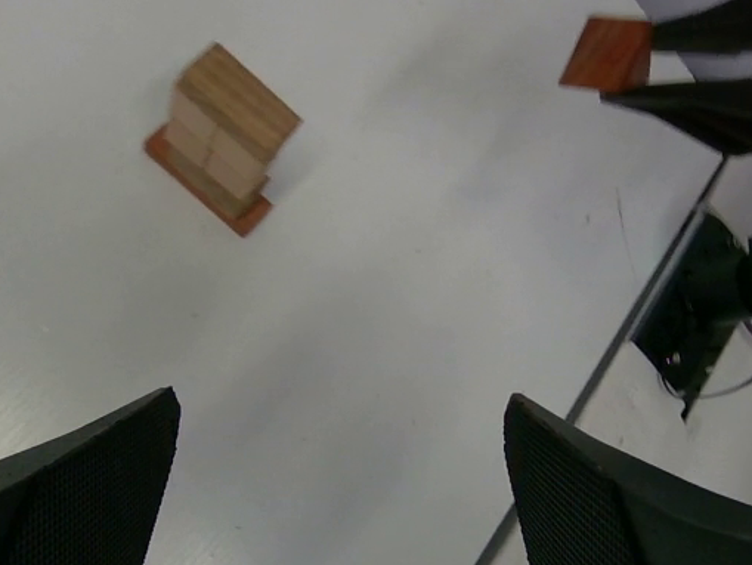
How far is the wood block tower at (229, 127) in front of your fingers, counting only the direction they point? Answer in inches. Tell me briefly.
Something like 7.7 inches.
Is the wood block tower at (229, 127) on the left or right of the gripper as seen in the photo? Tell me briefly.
Left, that's it.
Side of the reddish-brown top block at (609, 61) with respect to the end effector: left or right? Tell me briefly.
My answer: right.
